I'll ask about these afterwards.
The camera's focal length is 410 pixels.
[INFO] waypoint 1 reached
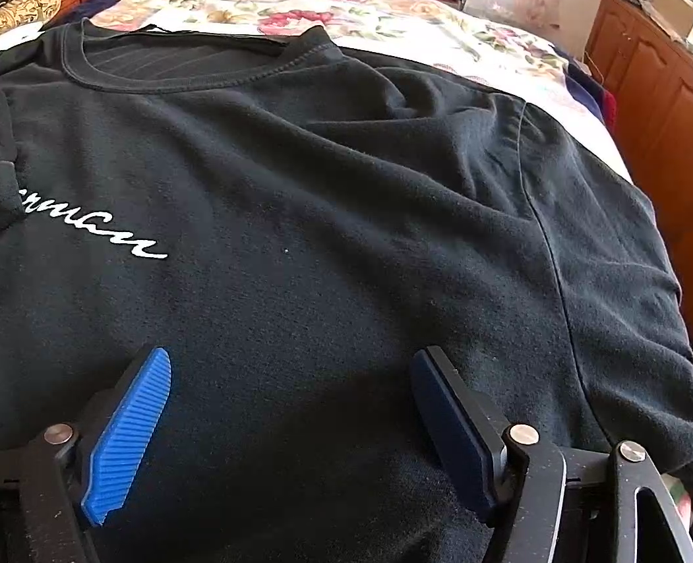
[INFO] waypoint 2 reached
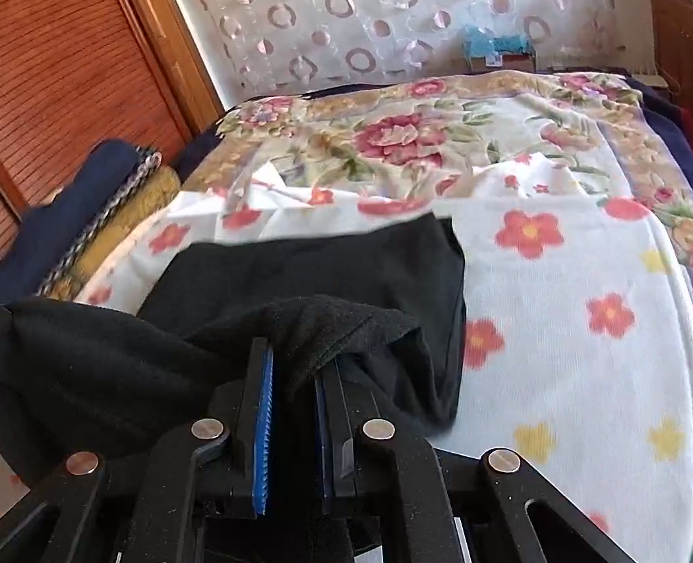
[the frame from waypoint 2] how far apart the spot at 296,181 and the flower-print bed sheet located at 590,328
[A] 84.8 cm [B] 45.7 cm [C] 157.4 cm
A
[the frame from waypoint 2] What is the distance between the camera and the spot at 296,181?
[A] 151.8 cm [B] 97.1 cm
B
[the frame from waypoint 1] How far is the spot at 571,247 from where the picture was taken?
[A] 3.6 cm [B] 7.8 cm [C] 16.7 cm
C
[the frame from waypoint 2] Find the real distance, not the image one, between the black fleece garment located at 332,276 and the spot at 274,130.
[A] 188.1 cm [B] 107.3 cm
B
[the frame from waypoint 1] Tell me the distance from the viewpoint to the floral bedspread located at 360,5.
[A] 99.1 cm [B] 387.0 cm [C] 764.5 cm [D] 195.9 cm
A
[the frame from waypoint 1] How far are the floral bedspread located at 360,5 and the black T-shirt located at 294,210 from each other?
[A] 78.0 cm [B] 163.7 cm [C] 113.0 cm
C
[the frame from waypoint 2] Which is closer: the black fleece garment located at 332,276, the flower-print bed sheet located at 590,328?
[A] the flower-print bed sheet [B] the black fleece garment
A
